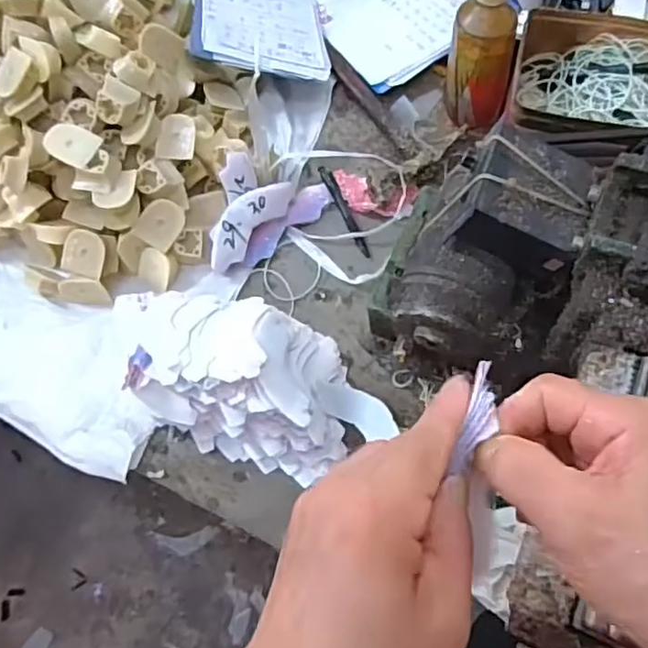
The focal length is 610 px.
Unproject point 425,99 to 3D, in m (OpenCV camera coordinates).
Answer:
(0.126, -0.278, 0.728)

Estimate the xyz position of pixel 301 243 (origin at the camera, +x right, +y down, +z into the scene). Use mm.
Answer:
(-25, -91, 682)

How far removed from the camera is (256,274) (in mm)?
675

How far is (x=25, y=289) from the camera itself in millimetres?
698

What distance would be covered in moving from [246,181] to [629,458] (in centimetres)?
53.0

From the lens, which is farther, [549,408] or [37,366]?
[37,366]

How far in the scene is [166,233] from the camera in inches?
25.83

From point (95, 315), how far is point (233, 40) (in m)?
0.349

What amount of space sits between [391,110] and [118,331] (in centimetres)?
39.9

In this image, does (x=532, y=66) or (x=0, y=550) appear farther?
(x=0, y=550)

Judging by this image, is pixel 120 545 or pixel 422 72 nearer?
pixel 422 72

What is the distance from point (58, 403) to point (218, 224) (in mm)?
242

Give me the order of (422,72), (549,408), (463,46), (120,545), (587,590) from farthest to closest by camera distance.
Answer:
(120,545) > (422,72) > (463,46) > (549,408) > (587,590)

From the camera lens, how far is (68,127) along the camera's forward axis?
2.072ft

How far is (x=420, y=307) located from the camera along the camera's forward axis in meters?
0.475

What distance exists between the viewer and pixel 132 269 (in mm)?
680

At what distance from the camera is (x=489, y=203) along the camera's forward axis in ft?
1.403

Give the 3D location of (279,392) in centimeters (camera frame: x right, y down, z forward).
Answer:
(-3.8, 5.9, 54.9)

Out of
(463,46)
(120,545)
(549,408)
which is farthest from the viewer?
(120,545)

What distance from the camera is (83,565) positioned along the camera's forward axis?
1.272m

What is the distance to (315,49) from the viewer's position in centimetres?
73.8

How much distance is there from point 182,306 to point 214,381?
0.381 ft

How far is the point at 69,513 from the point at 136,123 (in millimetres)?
926
